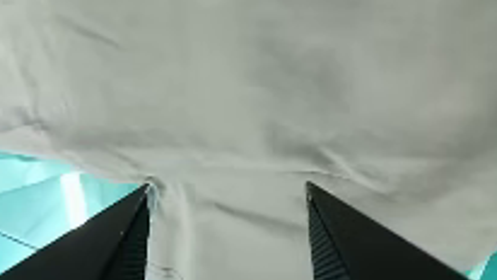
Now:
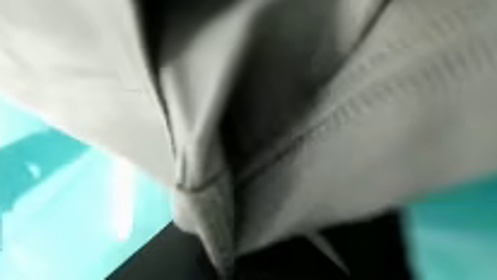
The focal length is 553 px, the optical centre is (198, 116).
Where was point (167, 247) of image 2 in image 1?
on the gripper
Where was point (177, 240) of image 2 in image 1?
on the gripper
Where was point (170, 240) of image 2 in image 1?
on the gripper
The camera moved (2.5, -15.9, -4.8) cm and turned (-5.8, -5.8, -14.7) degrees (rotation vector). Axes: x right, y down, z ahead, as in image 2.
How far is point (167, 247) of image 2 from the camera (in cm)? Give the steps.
Same point in image 1: it moves with the camera, so can't triangulate
Depth by eye ~ 12.2 cm
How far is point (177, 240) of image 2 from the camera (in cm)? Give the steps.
Same point in image 1: it moves with the camera, so can't triangulate
Depth by eye ~ 12.6 cm
